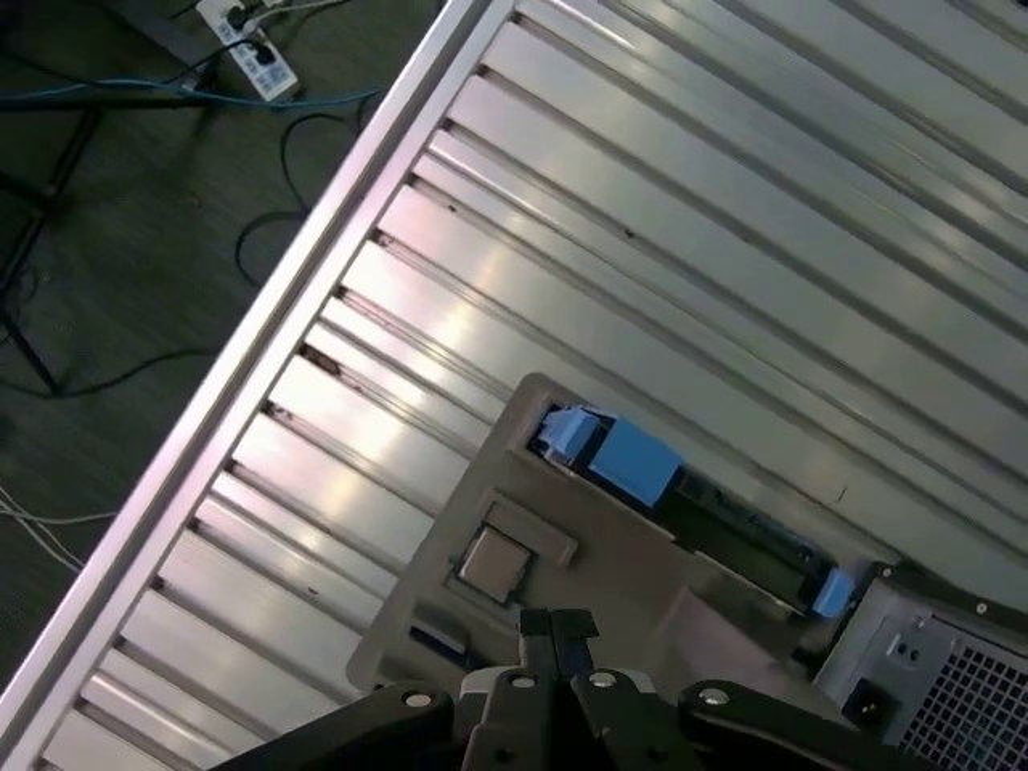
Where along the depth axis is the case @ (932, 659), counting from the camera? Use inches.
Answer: 12.6 in
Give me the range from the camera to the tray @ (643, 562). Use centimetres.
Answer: 36.7 cm
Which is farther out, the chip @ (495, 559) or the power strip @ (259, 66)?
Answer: the power strip
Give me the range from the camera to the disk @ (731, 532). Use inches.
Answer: 8.7 in
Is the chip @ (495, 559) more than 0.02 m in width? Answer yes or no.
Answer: yes
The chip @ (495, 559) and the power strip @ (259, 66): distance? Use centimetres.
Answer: 121.4 cm
